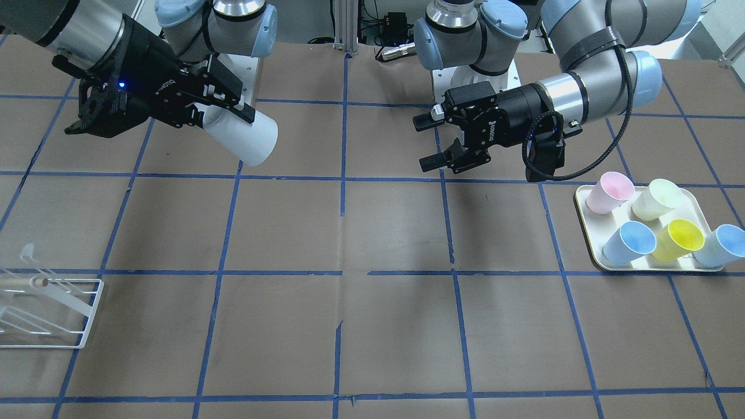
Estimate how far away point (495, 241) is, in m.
0.904
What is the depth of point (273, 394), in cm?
73.2
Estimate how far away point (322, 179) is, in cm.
96.4
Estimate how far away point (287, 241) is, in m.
0.881
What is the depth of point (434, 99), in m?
1.099
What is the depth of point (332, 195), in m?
0.943
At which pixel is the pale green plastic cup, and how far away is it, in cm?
(661, 196), 92.2 cm
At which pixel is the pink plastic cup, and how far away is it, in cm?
(613, 189), 93.8 cm
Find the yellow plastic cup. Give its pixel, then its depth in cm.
(679, 238), 88.2 cm
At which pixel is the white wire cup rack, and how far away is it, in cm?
(83, 295), 79.7 cm
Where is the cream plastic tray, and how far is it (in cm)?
(668, 242), 84.9 cm
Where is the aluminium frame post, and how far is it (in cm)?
(345, 11), 109.3 cm
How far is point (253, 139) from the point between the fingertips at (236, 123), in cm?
3.8
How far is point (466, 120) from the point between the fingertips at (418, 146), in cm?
7.7
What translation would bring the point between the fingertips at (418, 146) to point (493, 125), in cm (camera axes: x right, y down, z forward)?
9.9, -2.5, -1.6
